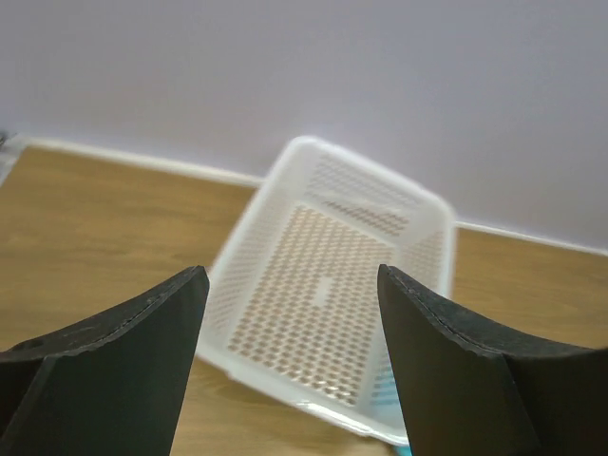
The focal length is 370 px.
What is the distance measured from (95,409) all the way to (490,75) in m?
0.520

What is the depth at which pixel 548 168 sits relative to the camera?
0.583 m

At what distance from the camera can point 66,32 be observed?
0.415 metres

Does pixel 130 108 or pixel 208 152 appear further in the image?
pixel 208 152

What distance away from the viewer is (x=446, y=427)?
7.9 centimetres

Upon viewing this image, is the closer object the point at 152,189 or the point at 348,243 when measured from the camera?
the point at 152,189

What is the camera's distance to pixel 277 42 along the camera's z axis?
42.4 centimetres

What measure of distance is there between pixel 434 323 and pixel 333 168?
1.583ft

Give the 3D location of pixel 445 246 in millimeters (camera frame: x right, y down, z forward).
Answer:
(186, 18, 499)

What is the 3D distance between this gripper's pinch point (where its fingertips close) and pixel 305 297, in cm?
37.3

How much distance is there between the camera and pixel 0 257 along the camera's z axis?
430 mm

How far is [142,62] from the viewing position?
1.456ft

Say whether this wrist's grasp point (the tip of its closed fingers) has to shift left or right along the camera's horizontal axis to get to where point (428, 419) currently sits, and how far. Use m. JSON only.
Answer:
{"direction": "right", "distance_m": 0.036}

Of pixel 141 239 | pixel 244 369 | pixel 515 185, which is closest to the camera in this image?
pixel 244 369

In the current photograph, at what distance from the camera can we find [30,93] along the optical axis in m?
0.479

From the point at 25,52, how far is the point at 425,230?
0.562 meters

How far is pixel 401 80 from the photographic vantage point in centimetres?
46.1

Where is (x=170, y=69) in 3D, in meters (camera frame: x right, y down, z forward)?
(-0.167, -0.201, 0.453)

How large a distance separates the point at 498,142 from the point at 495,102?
0.244 ft

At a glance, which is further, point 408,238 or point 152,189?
point 408,238

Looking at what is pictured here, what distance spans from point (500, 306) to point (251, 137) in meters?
0.481

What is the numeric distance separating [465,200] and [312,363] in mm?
394

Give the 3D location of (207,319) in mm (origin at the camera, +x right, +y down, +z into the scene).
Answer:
(-104, 91, 389)

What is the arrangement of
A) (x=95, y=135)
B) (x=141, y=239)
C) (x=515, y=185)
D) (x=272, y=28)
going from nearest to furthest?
(x=272, y=28), (x=141, y=239), (x=95, y=135), (x=515, y=185)

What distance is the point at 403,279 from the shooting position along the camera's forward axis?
0.123m

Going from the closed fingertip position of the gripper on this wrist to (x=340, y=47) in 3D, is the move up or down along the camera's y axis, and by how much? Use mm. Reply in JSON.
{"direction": "up", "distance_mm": 232}

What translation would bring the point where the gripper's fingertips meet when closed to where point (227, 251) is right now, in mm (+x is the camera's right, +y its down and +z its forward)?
(-81, 3, 257)
